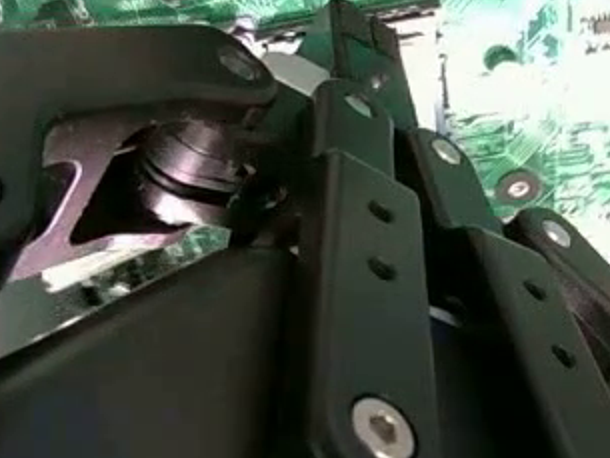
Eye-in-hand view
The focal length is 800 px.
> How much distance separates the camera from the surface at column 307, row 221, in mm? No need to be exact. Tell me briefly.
It's 96 millimetres away.
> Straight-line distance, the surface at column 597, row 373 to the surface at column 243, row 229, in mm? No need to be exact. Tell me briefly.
54 millimetres or so.
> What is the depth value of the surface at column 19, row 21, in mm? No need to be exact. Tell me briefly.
It's 180 millimetres away.
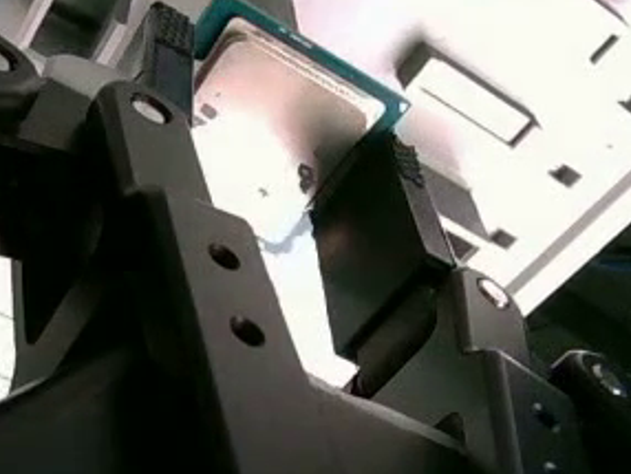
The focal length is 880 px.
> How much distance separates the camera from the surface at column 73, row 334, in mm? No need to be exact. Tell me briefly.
It's 99 millimetres away.
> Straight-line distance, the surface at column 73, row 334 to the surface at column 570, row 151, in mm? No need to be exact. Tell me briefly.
324 millimetres or so.
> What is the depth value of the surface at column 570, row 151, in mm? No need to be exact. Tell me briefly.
It's 390 millimetres away.
